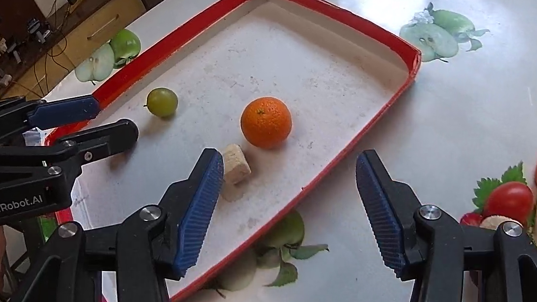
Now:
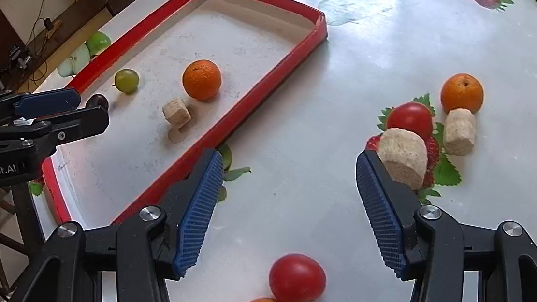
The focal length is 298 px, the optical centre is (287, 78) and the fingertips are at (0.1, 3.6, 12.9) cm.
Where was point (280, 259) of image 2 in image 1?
out of view
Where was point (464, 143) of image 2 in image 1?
out of view
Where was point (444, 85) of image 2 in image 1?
out of view
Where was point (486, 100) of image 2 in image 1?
out of view
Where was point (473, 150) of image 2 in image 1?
out of view
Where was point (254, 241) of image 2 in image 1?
out of view
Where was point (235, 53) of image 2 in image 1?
[304, 85]
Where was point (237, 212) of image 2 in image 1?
[310, 296]
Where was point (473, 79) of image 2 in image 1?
out of view
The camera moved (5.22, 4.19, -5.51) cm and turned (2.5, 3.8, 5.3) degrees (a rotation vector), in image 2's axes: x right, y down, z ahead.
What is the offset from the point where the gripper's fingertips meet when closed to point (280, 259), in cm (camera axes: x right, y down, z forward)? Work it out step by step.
Match in image 1: out of view, so can't triangulate
Depth by eye ≈ 14.6 cm
Right of the camera ≈ -0.4 cm
Down from the camera ≈ 10.2 cm
Offset = (right, down, depth) - fingertips = (-0.4, 10.2, 14.6) - (0.1, 3.6, 12.9) = (-0.5, 6.6, 1.7) cm
Would closing now pinch that exact spot? no
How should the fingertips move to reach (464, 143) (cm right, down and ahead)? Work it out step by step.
Match in image 1: out of view, so can't triangulate
Depth by eye ≈ 17.7 cm
Right of the camera ≈ 12.3 cm
Down from the camera ≈ 4.5 cm
Offset = (right, down, depth) - fingertips = (12.3, 4.5, 17.7) - (0.1, 3.6, 12.9) = (12.2, 0.9, 4.8) cm
Would closing now pinch that exact spot? no
